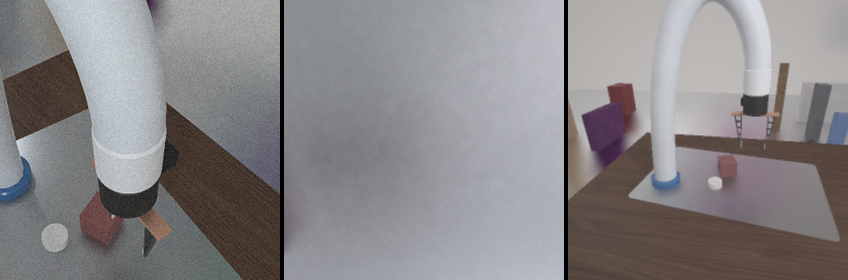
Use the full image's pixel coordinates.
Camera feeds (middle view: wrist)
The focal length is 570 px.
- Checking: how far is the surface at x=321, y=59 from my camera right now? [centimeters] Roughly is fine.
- Approximately 21 cm
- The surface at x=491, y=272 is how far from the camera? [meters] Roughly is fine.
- Approximately 0.23 m
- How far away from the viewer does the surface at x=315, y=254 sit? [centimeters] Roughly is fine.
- Approximately 22 cm
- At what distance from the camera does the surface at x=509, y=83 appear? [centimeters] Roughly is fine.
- Approximately 23 cm
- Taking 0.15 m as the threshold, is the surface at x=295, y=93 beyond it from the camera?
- Yes
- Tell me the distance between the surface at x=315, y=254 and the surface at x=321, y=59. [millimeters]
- Approximately 75 mm
